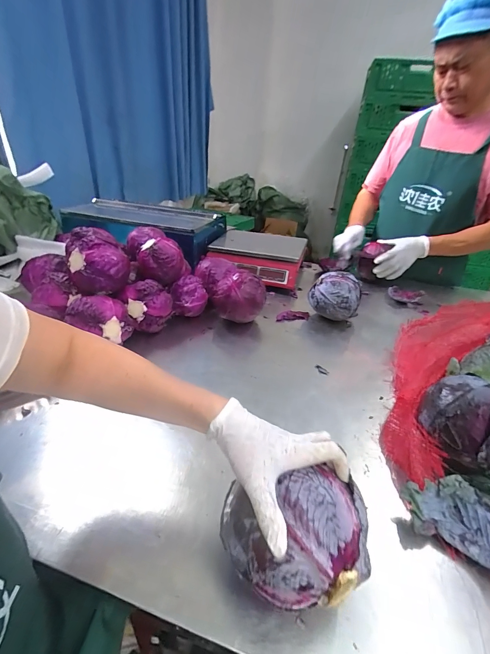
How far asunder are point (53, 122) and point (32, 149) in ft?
0.377

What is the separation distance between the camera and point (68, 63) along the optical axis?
3.056ft

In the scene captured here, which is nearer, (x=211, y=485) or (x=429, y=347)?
(x=211, y=485)

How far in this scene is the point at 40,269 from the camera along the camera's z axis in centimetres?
69.3

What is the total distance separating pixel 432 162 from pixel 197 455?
0.855 metres

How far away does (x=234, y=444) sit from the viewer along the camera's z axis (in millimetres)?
295

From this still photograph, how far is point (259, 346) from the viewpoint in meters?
0.703

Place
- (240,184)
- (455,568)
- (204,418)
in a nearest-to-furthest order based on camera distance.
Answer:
(204,418)
(455,568)
(240,184)

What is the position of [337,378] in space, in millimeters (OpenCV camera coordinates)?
(183, 102, 617)

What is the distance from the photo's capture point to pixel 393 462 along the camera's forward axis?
0.460 m

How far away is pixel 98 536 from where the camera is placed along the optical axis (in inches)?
14.16

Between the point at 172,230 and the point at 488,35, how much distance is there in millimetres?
728

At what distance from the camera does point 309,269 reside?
1.079 m

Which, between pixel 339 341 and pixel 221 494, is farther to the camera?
pixel 339 341

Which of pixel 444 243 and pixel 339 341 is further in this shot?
pixel 444 243

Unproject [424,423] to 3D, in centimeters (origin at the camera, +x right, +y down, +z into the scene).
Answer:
(25.2, 13.5, 43.6)

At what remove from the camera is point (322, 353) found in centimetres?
68.0

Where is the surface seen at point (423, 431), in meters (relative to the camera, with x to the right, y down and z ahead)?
(0.251, 0.147, 0.437)

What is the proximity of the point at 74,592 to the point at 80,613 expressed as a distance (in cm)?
2.1

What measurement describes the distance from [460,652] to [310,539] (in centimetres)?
19.4

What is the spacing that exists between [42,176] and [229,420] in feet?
2.804

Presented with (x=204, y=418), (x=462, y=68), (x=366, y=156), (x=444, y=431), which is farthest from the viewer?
(x=366, y=156)

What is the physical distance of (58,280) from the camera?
2.014ft
